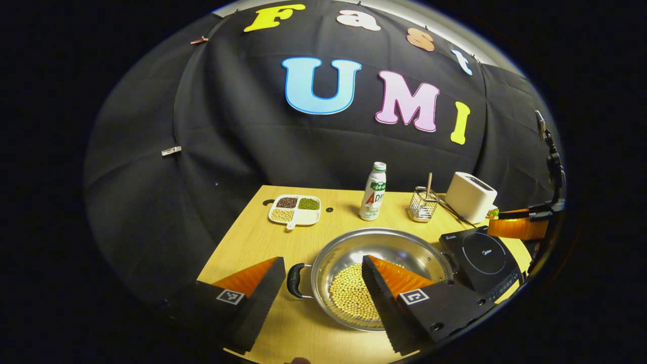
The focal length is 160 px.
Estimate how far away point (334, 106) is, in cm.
60.1
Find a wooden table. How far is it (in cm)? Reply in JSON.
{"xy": [263, 242], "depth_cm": 38.1}
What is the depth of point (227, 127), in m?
0.552
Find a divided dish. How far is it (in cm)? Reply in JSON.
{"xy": [295, 209], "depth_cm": 50.7}
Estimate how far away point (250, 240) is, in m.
0.380
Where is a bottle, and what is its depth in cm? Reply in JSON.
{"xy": [373, 192], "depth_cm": 46.2}
